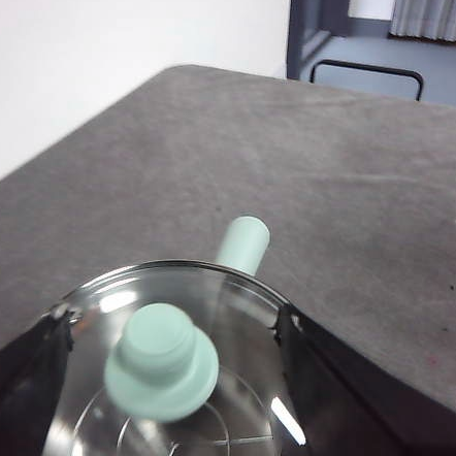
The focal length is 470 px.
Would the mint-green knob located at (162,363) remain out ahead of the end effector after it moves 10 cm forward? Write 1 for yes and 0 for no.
0
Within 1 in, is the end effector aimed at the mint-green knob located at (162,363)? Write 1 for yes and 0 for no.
0
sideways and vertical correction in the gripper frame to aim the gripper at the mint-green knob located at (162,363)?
0.6 cm left / 5.2 cm down
